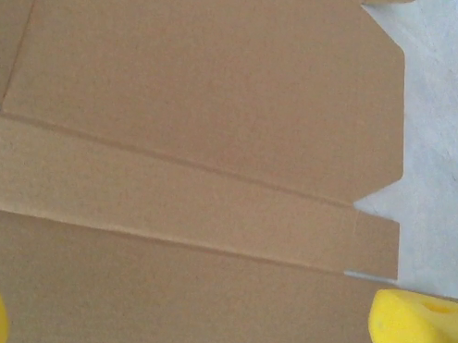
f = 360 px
How much distance separates the camera from the cardboard seen at x=176, y=157? Reply in plain English.
Answer: Roughly 0.182 meters.
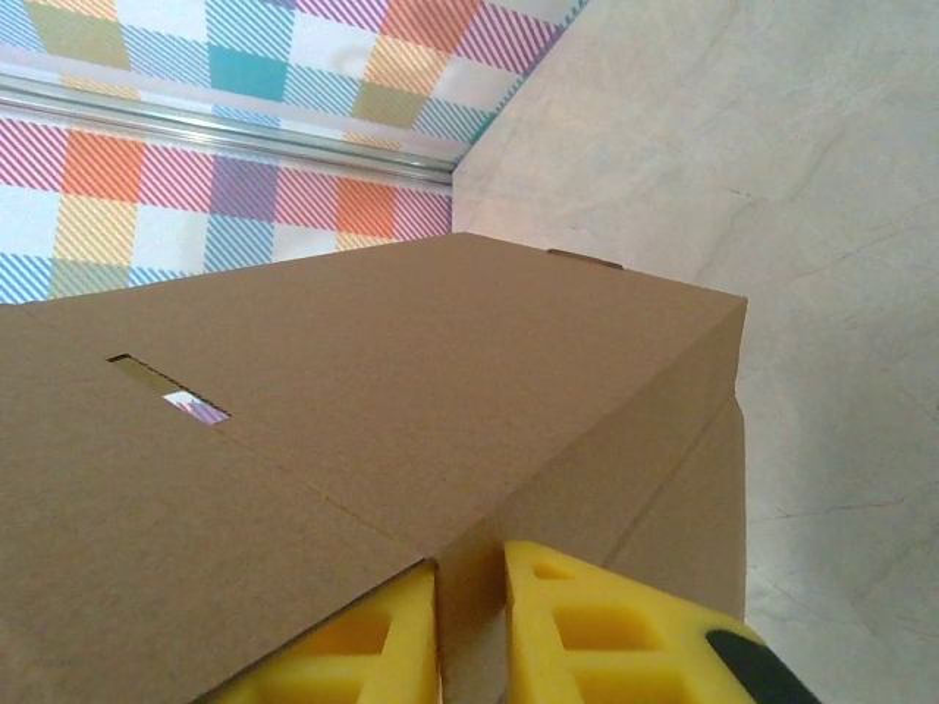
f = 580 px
How much distance separates the camera from the cardboard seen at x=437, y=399? Reply in plain English.
Answer: Roughly 0.115 meters.
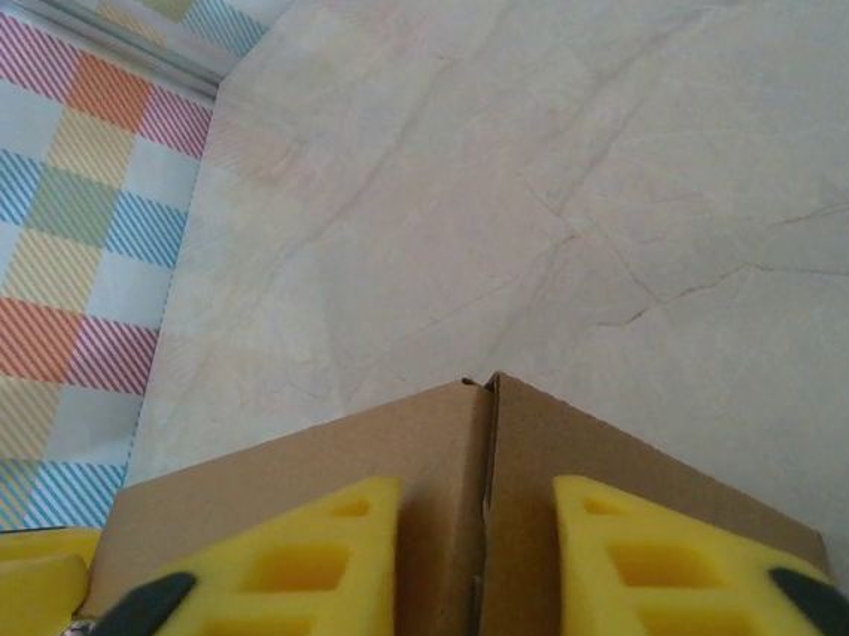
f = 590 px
How much distance separates the camera from the brown box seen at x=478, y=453? Reply in plain English.
Answer: Roughly 0.088 meters.
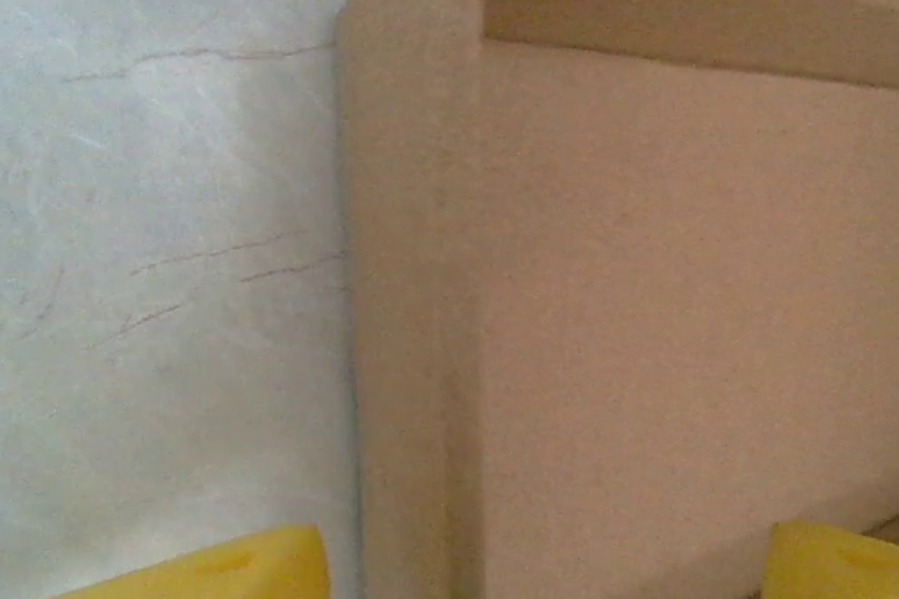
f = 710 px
How much distance separates the camera from the box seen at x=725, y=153? Reply in plain English.
Answer: Roughly 0.158 meters.
